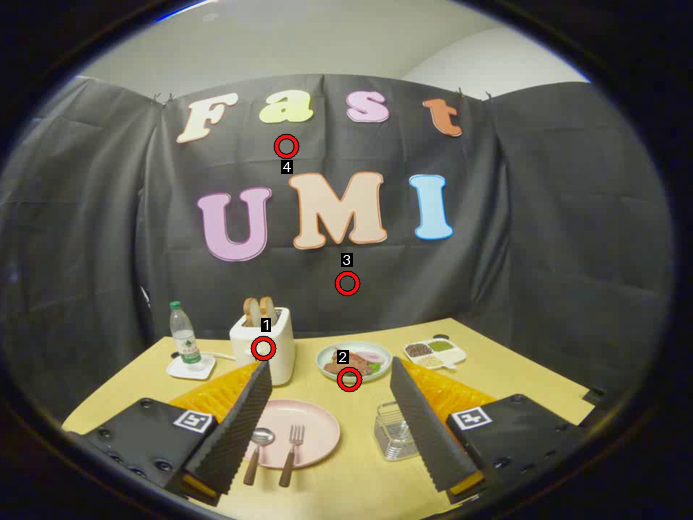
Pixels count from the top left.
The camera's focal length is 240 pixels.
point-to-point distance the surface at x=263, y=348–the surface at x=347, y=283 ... 47 centimeters
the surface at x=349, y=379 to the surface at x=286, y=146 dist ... 92 centimeters
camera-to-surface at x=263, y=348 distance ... 46 centimeters
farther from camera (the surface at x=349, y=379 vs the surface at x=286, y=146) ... the surface at x=286, y=146
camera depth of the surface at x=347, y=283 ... 87 centimeters
